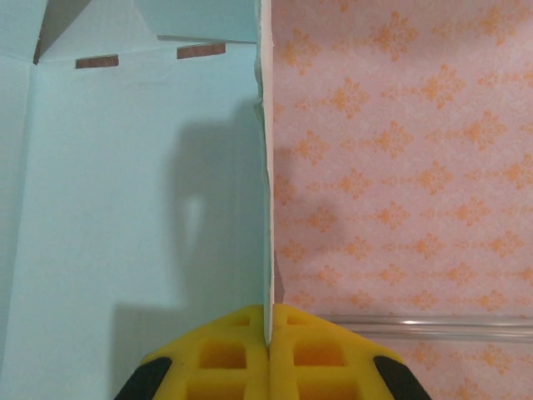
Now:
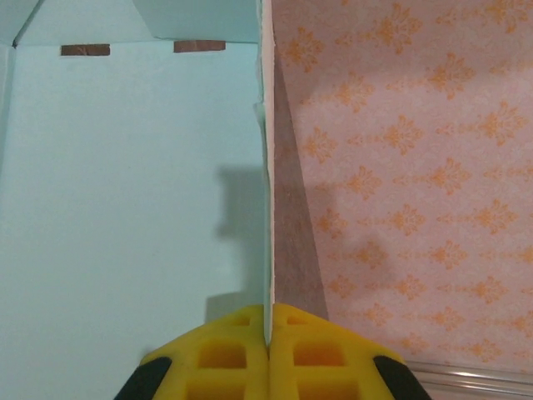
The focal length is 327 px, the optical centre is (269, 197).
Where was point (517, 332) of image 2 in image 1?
[450, 281]
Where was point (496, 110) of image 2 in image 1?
[437, 73]
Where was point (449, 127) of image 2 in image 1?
[393, 89]
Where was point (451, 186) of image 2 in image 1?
[395, 149]
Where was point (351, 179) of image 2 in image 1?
[299, 144]
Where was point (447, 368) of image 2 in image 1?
[392, 319]
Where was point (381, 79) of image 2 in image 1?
[327, 39]
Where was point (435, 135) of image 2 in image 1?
[380, 98]
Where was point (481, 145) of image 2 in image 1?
[423, 108]
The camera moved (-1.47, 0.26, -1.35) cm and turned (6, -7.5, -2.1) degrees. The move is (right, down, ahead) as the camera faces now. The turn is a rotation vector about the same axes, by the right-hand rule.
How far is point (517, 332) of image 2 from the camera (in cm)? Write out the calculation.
In image 1: (450, 281)
Lens distortion: small
Corrected for the turn = (450, 281) rotated by (-6, 7.5, 2.1) degrees = (514, 337)
Parallax in y = 337 - 332 = 5 px, too small to triangulate
Depth ≈ 56.4 cm
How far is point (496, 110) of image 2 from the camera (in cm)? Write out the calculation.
In image 1: (437, 73)
Lens distortion: small
Corrected for the turn = (437, 73) rotated by (-6, 7.5, 2.1) degrees = (492, 110)
Parallax in x = 492 - 496 = -4 px, too small to triangulate
Depth ≈ 42.5 cm
